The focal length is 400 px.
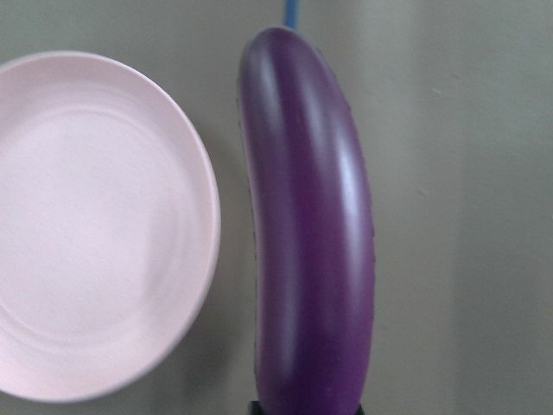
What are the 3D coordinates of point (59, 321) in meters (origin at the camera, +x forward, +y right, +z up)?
(0.281, -0.153, -0.078)

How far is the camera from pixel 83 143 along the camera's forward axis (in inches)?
11.72

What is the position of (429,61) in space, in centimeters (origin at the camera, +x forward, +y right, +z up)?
(29.6, 11.2, 10.9)

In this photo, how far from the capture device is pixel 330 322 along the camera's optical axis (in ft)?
0.363

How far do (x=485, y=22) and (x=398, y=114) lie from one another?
97mm

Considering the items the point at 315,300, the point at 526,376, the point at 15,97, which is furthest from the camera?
the point at 15,97

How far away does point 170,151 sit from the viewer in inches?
11.42

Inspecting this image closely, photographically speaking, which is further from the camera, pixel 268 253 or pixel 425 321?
pixel 425 321

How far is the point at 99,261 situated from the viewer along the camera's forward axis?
11.22 inches

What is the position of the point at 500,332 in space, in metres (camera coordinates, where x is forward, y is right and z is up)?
(0.269, 0.150, -0.082)

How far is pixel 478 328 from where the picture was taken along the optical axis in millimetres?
270

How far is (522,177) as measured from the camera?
280 millimetres

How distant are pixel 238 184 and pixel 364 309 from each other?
190 mm

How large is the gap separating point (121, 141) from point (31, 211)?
0.083 m

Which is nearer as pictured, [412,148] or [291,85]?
[291,85]

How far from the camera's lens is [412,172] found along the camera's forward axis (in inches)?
11.25

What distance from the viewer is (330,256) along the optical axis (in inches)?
4.43

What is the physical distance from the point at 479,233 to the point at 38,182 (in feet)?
1.045

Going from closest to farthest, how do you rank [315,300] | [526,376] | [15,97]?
[315,300], [526,376], [15,97]

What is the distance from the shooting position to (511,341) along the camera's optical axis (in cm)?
26.7

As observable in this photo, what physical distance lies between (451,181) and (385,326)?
0.111 metres

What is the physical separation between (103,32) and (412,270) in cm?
29.4

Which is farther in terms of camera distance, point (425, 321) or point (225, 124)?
point (225, 124)
